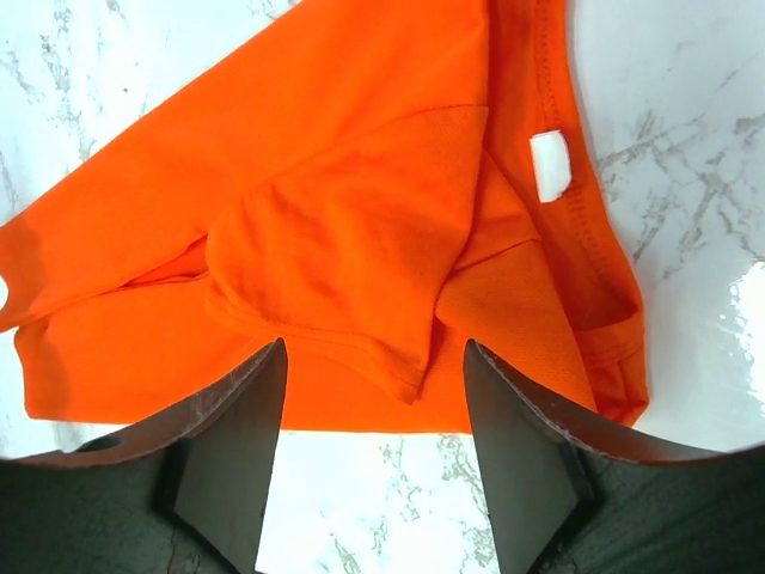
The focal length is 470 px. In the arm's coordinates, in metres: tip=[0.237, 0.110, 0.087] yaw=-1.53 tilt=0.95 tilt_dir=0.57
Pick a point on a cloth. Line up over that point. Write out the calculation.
Cloth: at (328, 196)
Where the gripper would land: (455, 326)
Error right in the picture: about -0.069 m
Error up in the picture: about 0.058 m
Picture right, in the arm's axes = (cos(yaw), sin(yaw)) = (cos(-1.53), sin(-1.53)) = (0.041, -0.999)
Picture up, in the arm's axes = (-sin(yaw), cos(yaw)) = (0.999, 0.041)
Move = error right * picture right + error up * picture up = -0.069 * (0.041, -0.999) + 0.058 * (0.999, 0.041) = (0.055, 0.071) m
Goal = tip + move = (0.237, 0.110) + (0.055, 0.071) = (0.292, 0.181) m
Length of the move = sqrt(0.055^2 + 0.071^2) = 0.090 m
Lined up before moving (within 0.02 m)? 0.090 >= 0.02, so no
